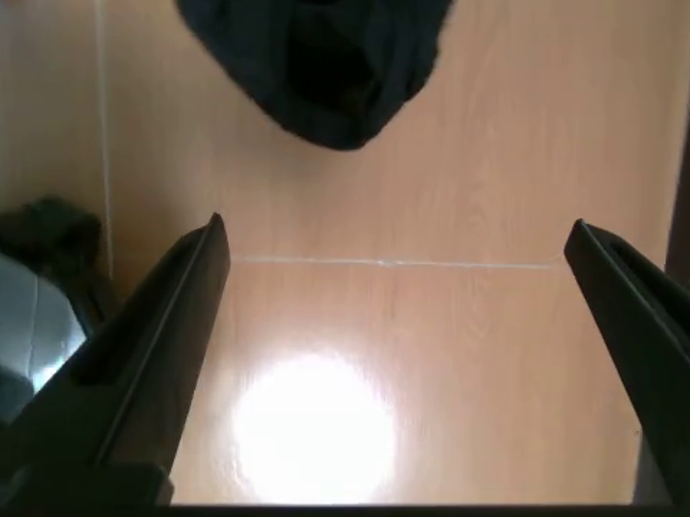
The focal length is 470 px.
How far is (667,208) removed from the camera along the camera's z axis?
2.053 feet

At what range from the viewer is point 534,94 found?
1.936ft

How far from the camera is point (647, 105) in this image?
59.6 centimetres

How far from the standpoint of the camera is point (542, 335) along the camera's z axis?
65.4 centimetres

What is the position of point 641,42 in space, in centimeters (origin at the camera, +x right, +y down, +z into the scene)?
(38.7, -28.2, 58.1)

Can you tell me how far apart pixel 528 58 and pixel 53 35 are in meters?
0.57

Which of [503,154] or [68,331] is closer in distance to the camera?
[68,331]

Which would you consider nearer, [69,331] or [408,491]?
[69,331]

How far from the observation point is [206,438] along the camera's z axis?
2.170 ft

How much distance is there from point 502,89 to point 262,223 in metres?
0.35

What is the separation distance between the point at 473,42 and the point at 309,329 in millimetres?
431

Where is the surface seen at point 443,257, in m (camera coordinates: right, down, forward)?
(0.135, -0.001, 0.627)

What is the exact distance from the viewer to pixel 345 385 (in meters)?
0.65

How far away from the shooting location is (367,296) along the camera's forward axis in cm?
63.3

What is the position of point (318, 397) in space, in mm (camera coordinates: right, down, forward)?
(-37, 196, 659)

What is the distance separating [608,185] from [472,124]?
0.688 ft

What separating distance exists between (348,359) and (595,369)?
1.204 feet

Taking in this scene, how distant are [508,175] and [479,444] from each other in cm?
39.6

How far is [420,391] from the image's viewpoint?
2.175 ft

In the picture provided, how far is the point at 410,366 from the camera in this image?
65.5 cm

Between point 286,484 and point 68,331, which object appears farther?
point 286,484
